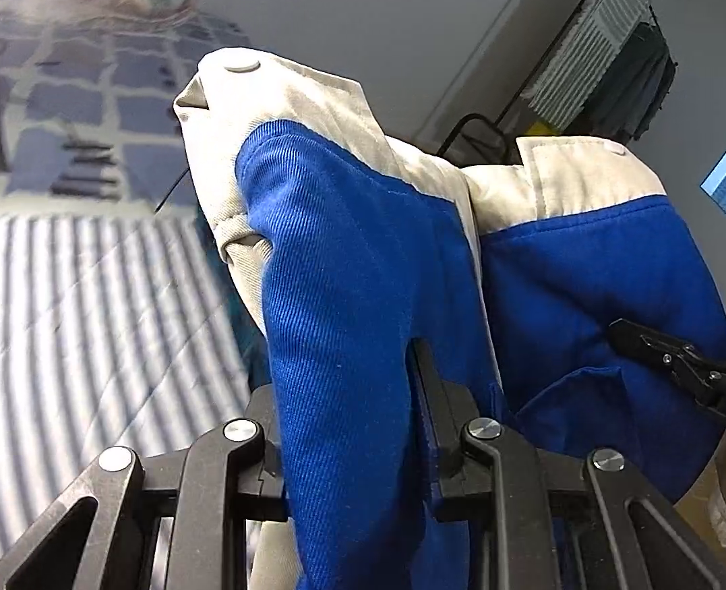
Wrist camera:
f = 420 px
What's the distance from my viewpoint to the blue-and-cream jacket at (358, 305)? 8.9 centimetres
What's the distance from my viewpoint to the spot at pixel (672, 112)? 218.3 centimetres
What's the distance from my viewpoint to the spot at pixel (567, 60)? 144.5 centimetres
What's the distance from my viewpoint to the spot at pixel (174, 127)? 49.8 centimetres
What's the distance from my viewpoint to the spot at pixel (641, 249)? 20.4 centimetres
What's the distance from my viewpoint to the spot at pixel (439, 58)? 166.7 centimetres
